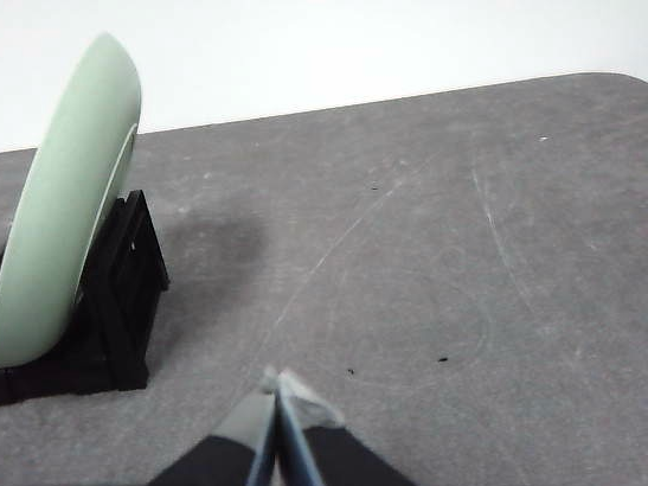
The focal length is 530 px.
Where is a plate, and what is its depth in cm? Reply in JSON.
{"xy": [81, 162], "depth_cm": 23.6}
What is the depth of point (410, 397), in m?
0.282
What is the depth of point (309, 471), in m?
0.086
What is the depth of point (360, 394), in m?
0.290
